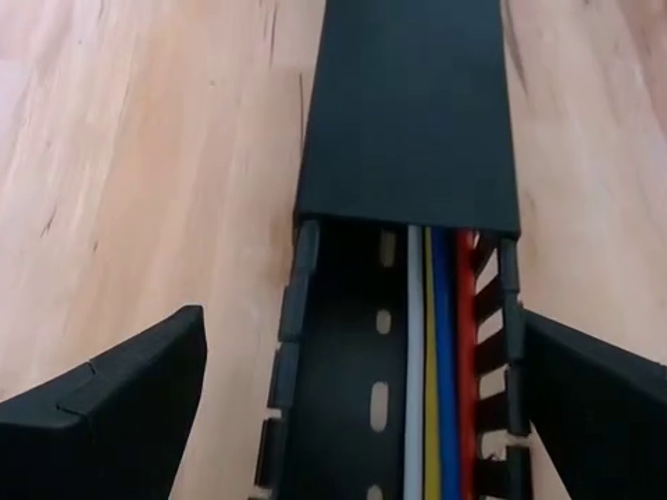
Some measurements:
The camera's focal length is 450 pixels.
Q: Where along the depth axis is the black duct at (409, 111), counting from the camera, in mm? Just the number.
A: 114
Q: What is the distance between the camera and point (424, 321), in mm? Just the number.
A: 111
Q: How far from the camera would you say point (10, 340) is, in mm? Just the number.
A: 133
Q: How much more remote from the camera is point (562, 29) than point (645, 479), in mm? Just the number.
A: 132
Q: Can you tell if point (168, 292) is closer to the camera than point (445, 153)?
A: No.
Q: From the camera's point of view, is point (232, 47) more than 80 millimetres away?
A: Yes.
